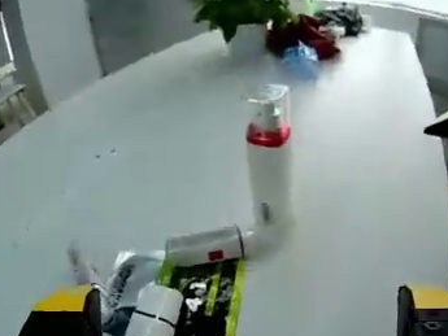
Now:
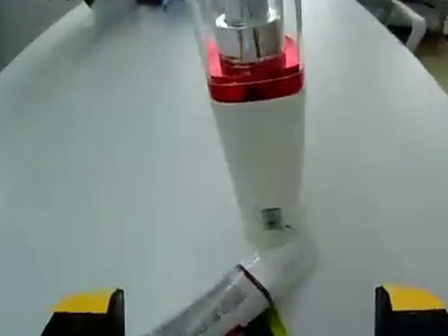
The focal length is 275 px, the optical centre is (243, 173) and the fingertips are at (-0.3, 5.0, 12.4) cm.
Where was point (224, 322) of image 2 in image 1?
[214, 244]
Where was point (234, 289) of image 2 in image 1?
[228, 237]
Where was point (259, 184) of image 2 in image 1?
[263, 190]
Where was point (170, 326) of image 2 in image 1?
[190, 238]
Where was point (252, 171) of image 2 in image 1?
[261, 182]
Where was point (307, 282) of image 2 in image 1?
[269, 256]
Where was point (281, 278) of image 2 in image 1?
[255, 244]
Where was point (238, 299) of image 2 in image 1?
[227, 239]
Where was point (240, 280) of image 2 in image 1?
[234, 234]
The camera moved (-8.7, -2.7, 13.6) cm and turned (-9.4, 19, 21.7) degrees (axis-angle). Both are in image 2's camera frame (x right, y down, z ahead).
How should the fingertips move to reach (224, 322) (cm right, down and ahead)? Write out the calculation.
In image 1: (214, 244)
Lens distortion: too large to triangulate
Depth ≈ 13.2 cm
Right of the camera ≈ -1.0 cm
Down from the camera ≈ 8.0 cm
From the fingertips = (right, down, depth) - fingertips = (-1.0, 8.0, 13.2) - (-0.3, 5.0, 12.4) = (-0.7, 3.0, 0.8) cm
Would closing now pinch that exact spot? no
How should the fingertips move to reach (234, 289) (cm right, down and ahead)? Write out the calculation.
In image 1: (228, 237)
Lens distortion: small
With the camera's turn undone = (228, 237) rotated by (9.4, -19, -21.7) degrees = (153, 213)
Disparity in x = 153 - 234 = -81 px
Pixels from centre = 153 - 243 = -90 px
Depth = (focal length · move right - pixels from centre · move ahead) / disparity = (275 · (-8.7) - (-90) · 13.6) / (-81) = (-2392.5 - (-1224)) / (-81) = -1168.5 / (-81) = 14.4 cm
Right of the camera ≈ -0.5 cm
Down from the camera ≈ 6.5 cm
From the fingertips = (right, down, depth) - fingertips = (-0.5, 6.5, 14.4) - (-0.3, 5.0, 12.4) = (-0.2, 1.5, 2.0) cm
Would closing now pinch that exact spot? no
